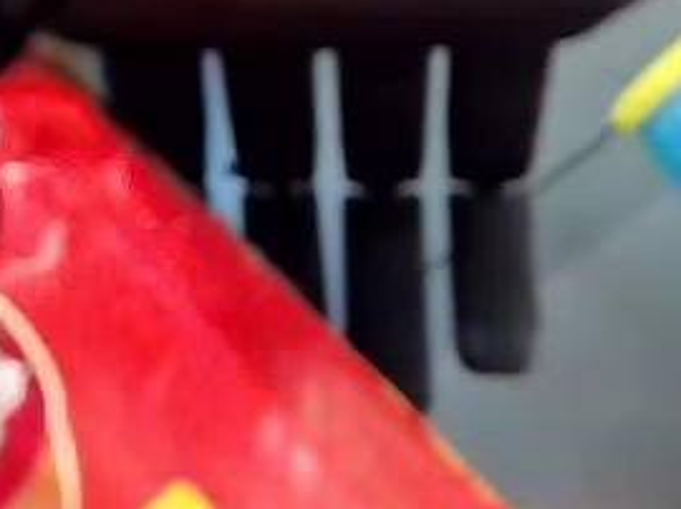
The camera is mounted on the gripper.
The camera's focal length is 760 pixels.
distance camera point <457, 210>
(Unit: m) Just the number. 0.128
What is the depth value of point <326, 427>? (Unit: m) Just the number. 0.090
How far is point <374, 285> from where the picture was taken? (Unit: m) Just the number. 0.126
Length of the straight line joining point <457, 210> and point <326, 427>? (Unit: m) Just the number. 0.052
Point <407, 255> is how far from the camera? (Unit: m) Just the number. 0.128
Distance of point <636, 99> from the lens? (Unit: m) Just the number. 0.212
